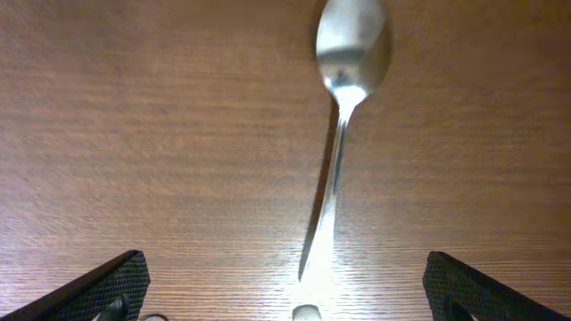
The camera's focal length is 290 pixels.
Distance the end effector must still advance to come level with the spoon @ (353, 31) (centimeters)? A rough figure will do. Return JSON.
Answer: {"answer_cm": 9}
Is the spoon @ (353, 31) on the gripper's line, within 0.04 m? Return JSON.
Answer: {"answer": false}
